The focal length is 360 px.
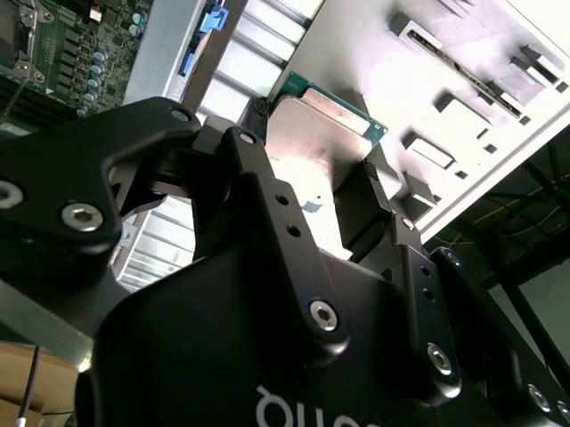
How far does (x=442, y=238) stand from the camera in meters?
1.598

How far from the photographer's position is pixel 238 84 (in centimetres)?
33.3

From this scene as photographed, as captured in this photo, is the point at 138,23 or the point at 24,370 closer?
the point at 138,23

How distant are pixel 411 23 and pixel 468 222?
145.3 centimetres

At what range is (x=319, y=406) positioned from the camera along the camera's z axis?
0.062 m

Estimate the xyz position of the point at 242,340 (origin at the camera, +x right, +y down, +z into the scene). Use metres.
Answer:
(-0.007, 0.024, 0.065)

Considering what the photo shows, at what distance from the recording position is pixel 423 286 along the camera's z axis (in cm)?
9.5

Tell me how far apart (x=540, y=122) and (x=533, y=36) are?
9.4 centimetres

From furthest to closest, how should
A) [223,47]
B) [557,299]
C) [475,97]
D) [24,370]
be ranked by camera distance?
[557,299] > [24,370] > [475,97] > [223,47]

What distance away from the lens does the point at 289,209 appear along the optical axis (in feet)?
0.292

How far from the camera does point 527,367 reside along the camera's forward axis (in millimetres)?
93

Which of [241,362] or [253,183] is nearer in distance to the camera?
[241,362]

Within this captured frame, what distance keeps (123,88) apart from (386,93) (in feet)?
0.794

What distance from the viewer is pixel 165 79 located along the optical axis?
0.162 m

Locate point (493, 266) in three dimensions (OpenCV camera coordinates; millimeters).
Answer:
(848, 218, 1409)

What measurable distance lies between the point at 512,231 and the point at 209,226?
1.800 meters

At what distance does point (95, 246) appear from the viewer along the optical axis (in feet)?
0.200

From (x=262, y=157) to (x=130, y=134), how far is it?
0.122ft

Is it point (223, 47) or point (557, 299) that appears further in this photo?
point (557, 299)

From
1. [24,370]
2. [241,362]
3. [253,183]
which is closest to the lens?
[241,362]

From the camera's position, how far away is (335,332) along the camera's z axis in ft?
0.216

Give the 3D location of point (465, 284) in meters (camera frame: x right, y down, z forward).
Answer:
(0.059, 0.023, 0.114)

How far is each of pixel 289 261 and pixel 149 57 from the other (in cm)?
12.9
